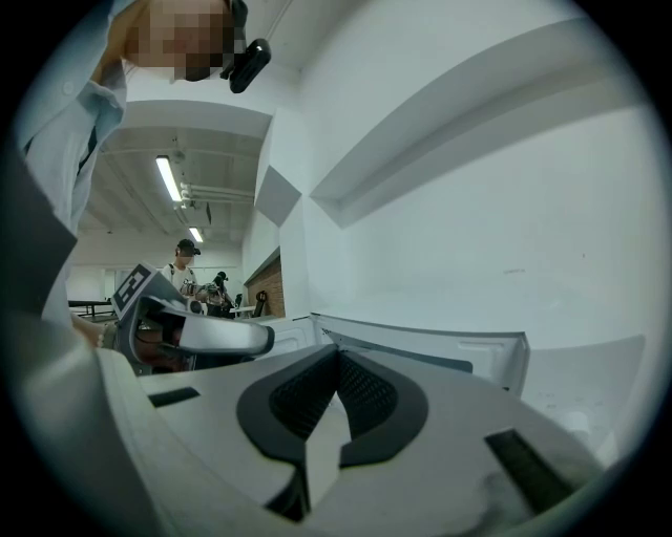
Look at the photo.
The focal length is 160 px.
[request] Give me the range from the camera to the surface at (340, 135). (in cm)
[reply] 45.3 cm
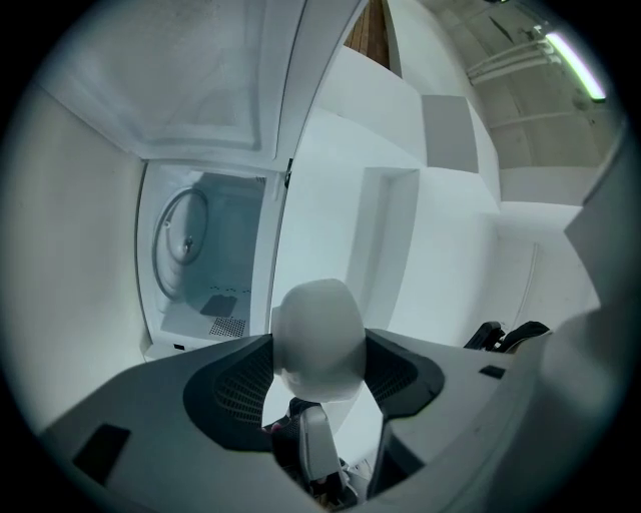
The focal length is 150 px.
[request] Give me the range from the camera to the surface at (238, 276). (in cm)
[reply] 43.9 cm
